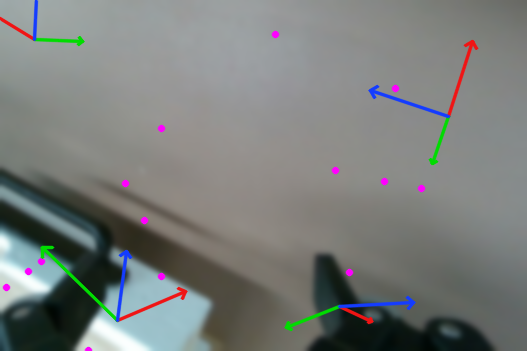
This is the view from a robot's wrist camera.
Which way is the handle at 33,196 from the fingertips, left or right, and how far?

15.3 centimeters left

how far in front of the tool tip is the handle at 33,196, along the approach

roughly 12.4 centimeters

